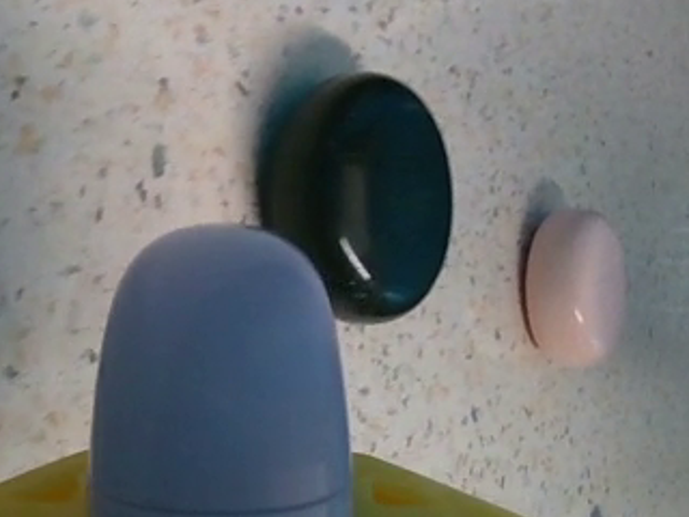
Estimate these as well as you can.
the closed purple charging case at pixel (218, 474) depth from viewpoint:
6 centimeters
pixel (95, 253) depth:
12 centimeters
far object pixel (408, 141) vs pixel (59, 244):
pixel (408, 141)
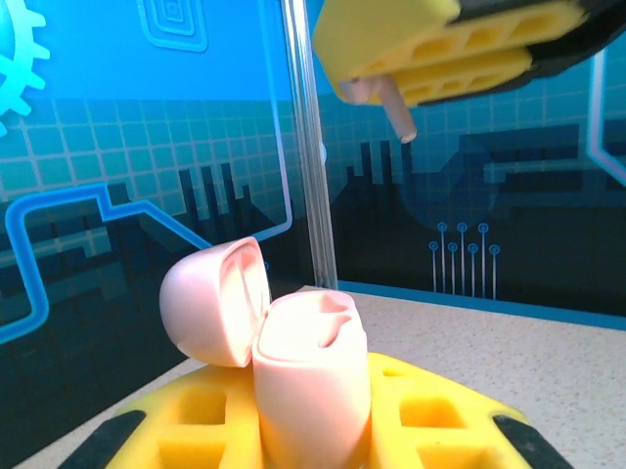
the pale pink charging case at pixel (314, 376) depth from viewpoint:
6 centimeters
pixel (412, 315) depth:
66 centimeters
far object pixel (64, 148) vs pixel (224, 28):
pixel (224, 28)
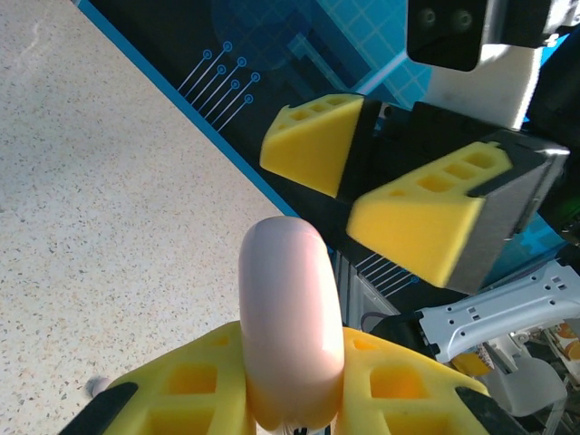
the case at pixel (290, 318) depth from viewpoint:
6 centimeters
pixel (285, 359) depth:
6 centimeters
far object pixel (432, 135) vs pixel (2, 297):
pixel (2, 297)
